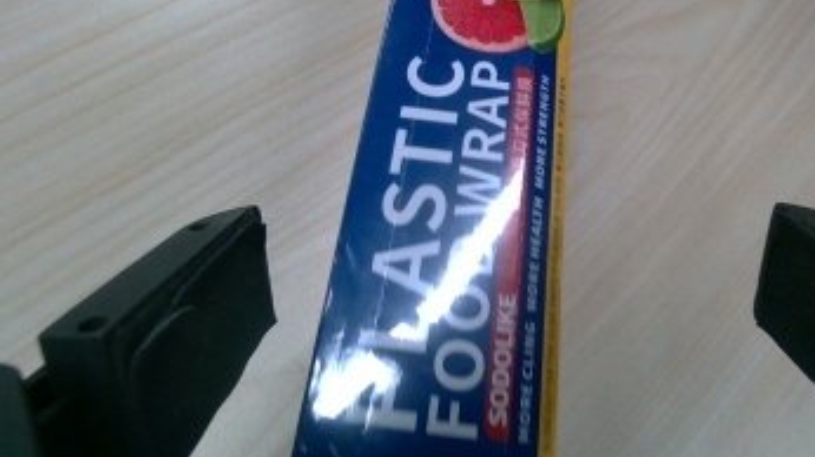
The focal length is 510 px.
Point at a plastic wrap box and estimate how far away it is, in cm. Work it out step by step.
Position in the image: (458, 215)
Opposite edges: (349, 187), (561, 195)
Size in pixels = √((561 − 349)² + (195 − 187)²) = 212 px
True size ≈ 4.8 cm
Distance = focal length × true size ÷ size in pixels = 510 × 4.8 ÷ 212 = 11.5 cm
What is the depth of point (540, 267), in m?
0.110
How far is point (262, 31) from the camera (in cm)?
18.4
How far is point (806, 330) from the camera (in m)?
0.083
